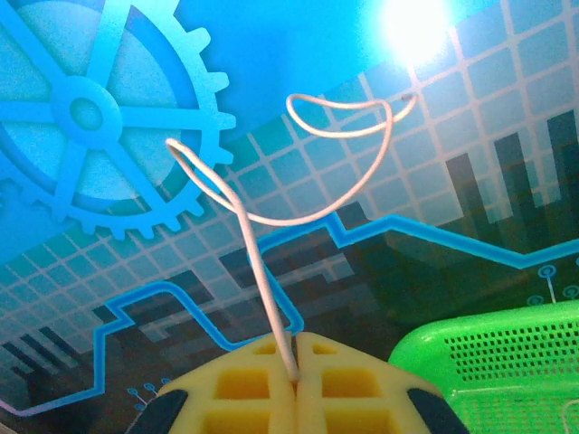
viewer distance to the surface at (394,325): 17.3in.
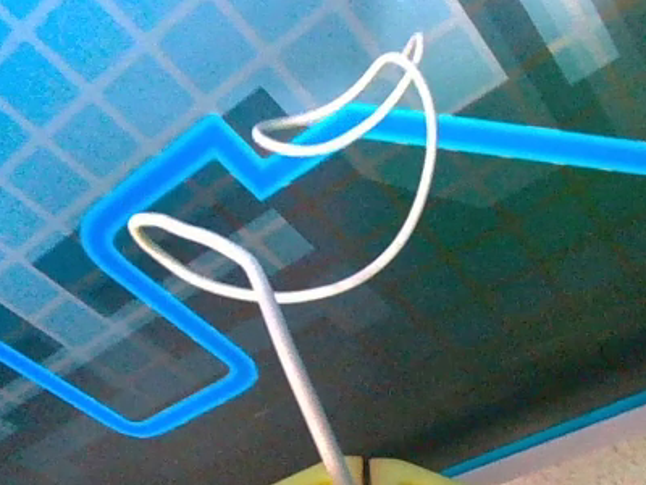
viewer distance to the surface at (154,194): 12.7in.
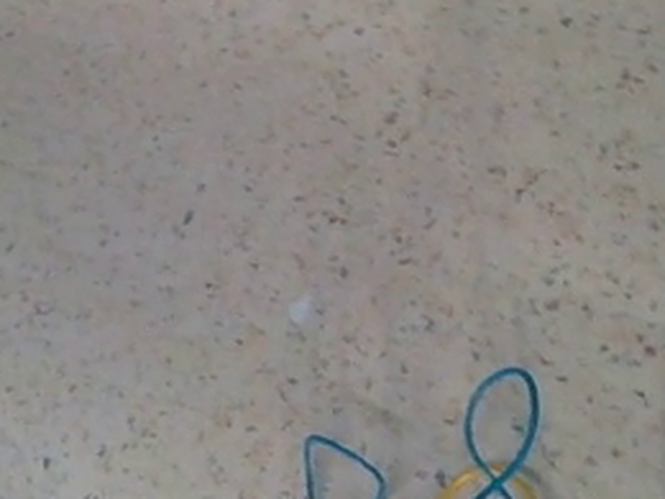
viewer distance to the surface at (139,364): 14.2in.
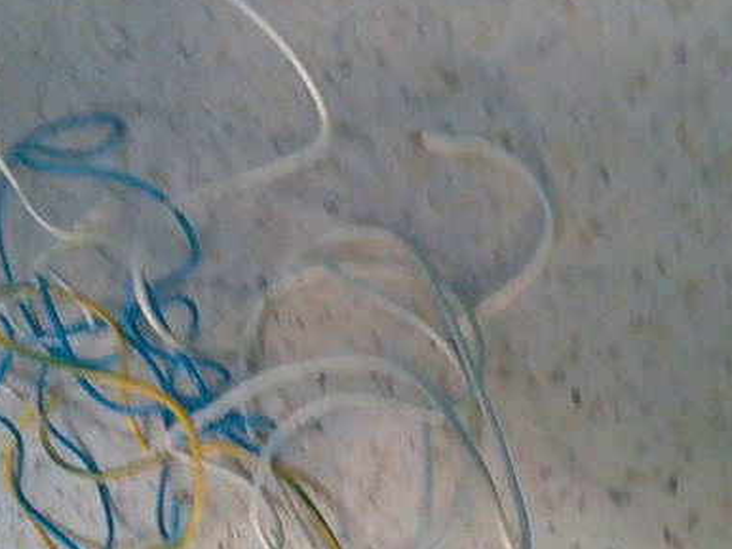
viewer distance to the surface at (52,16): 9.6in.
